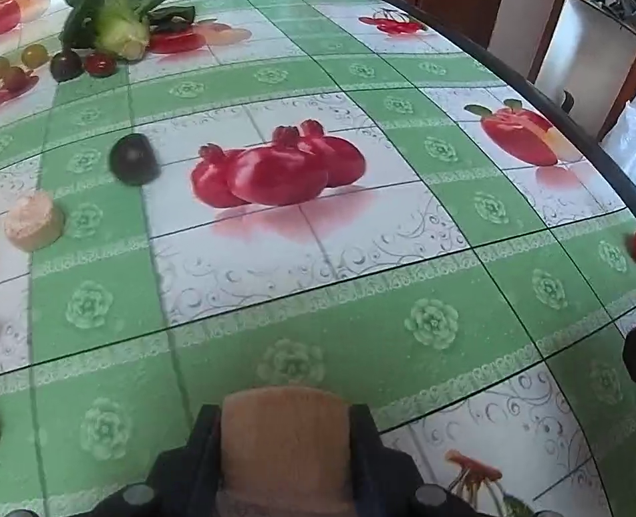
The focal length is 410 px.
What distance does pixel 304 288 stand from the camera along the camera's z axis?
0.515 ft

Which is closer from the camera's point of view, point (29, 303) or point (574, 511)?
point (574, 511)

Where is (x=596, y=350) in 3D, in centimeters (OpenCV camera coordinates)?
(12.8, 3.7, 15.2)

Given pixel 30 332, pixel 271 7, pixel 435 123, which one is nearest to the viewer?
pixel 30 332

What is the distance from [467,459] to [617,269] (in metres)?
0.15

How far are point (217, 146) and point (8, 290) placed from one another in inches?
4.99

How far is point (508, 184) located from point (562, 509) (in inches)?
6.62

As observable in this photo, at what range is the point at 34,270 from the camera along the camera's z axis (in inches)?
5.89

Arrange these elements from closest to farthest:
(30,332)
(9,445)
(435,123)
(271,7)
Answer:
(9,445) → (30,332) → (435,123) → (271,7)

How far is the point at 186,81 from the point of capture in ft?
0.83

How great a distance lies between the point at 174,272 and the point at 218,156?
7.5cm

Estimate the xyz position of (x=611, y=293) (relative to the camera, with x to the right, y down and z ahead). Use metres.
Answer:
(0.154, 0.013, 0.174)

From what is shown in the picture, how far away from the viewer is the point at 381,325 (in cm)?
15.0

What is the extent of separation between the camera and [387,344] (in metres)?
0.14

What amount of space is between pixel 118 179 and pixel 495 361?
18.6cm

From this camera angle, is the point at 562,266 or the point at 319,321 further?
the point at 562,266

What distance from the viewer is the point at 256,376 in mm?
133

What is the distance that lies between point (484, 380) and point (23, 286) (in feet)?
0.63

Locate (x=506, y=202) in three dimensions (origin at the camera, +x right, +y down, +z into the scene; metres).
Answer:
(0.101, -0.032, 0.204)

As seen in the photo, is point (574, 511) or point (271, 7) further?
point (271, 7)

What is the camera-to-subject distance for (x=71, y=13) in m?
0.24

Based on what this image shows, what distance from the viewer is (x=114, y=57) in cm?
26.2

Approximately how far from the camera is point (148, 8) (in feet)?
0.97
